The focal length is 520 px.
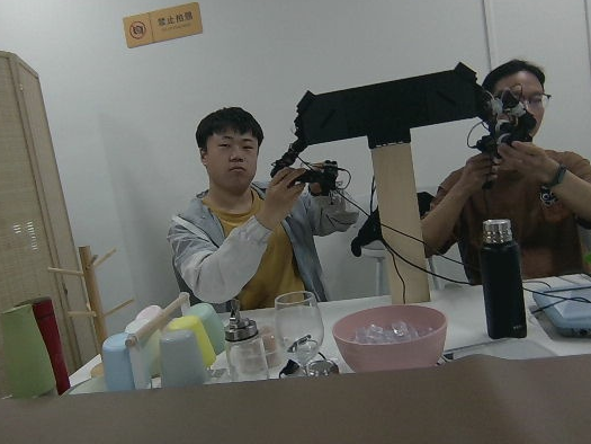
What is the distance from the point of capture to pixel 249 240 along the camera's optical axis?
1.30m

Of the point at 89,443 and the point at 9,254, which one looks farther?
the point at 9,254

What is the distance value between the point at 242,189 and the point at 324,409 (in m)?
0.97

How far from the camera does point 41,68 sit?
8.753 ft

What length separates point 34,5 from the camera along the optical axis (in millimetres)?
2627

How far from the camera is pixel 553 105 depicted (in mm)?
2426

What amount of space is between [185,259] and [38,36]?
1921mm

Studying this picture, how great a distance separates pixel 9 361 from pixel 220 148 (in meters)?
0.80

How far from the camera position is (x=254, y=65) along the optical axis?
8.354 ft

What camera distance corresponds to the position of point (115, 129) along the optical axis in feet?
8.73

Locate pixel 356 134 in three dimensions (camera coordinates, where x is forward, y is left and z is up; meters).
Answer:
(1.262, -0.145, 0.209)

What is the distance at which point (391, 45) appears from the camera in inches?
97.31

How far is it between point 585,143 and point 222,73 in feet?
5.67

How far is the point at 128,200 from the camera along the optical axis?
2.70 m

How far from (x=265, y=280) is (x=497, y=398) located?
3.252ft

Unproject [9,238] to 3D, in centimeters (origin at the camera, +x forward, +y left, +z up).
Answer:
(176.6, 98.5, -5.6)

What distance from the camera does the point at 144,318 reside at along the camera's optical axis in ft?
3.09

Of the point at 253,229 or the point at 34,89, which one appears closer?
the point at 253,229

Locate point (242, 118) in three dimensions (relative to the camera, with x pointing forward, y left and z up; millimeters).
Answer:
(1473, 150, 291)

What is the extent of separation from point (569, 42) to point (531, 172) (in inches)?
55.00

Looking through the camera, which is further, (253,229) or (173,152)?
(173,152)

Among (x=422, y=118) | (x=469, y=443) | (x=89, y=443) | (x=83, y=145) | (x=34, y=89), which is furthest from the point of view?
(x=83, y=145)

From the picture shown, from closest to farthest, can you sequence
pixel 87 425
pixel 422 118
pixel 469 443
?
pixel 469 443, pixel 87 425, pixel 422 118
